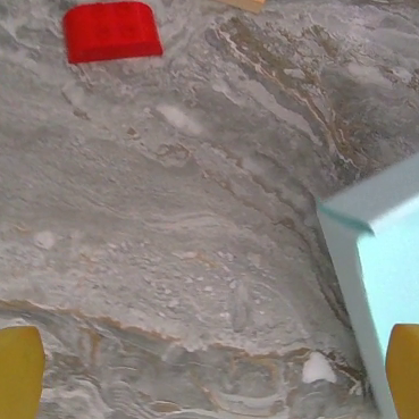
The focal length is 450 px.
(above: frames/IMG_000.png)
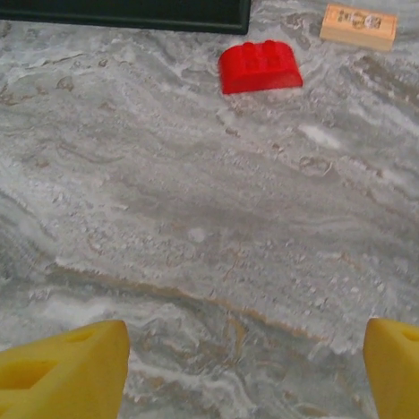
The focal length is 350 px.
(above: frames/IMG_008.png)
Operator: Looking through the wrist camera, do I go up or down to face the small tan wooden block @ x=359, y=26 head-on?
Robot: up
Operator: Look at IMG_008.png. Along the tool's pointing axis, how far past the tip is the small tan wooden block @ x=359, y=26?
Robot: approx. 25.7 centimetres
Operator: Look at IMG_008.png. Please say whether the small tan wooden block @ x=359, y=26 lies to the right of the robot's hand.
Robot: yep
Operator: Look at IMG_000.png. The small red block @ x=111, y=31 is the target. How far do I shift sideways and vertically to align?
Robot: 6.6 centimetres left; 3.7 centimetres up
